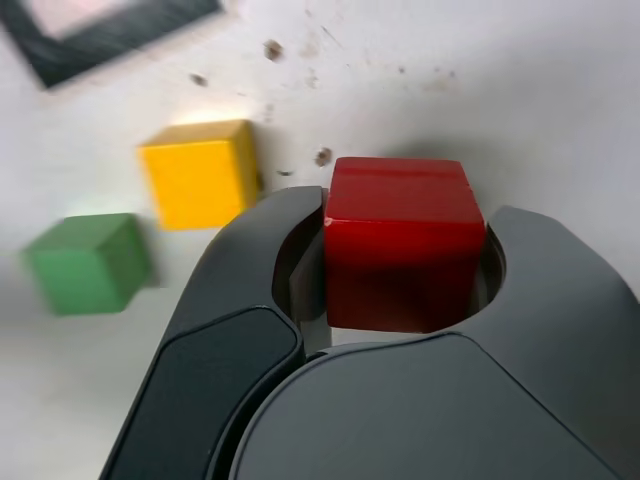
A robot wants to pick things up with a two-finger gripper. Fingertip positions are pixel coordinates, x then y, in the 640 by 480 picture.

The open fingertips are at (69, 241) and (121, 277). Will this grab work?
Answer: No

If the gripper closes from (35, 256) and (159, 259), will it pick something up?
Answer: Yes

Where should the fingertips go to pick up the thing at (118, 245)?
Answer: [[30, 213], [153, 300]]

